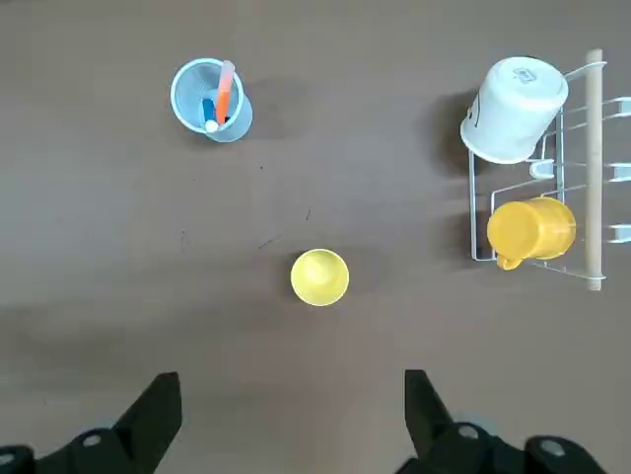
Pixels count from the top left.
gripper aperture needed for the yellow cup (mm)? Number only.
79

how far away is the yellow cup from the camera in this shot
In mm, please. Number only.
557

